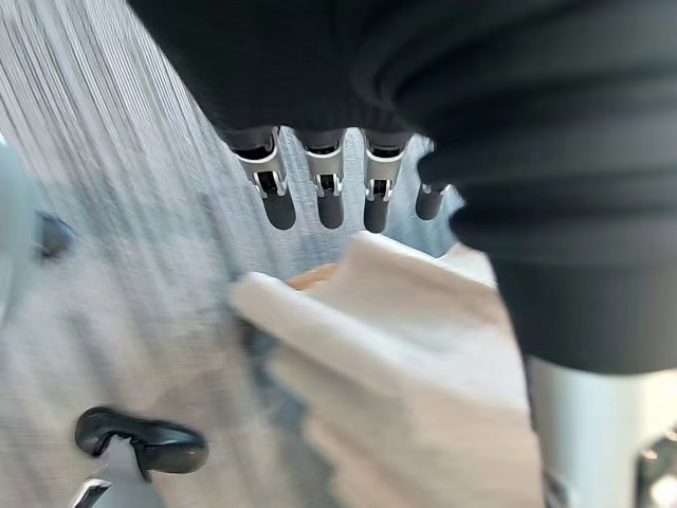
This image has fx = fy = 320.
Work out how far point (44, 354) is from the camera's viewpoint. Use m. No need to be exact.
Maybe 0.45 meters.

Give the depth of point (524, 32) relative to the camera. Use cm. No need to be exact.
About 4 centimeters.

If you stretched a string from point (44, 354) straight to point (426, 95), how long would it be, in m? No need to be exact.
approx 0.61 meters

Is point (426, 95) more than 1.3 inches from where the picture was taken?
yes

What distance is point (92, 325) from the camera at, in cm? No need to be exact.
The depth is 48 centimeters.

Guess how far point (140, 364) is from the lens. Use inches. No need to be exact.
Somewhere near 20 inches.

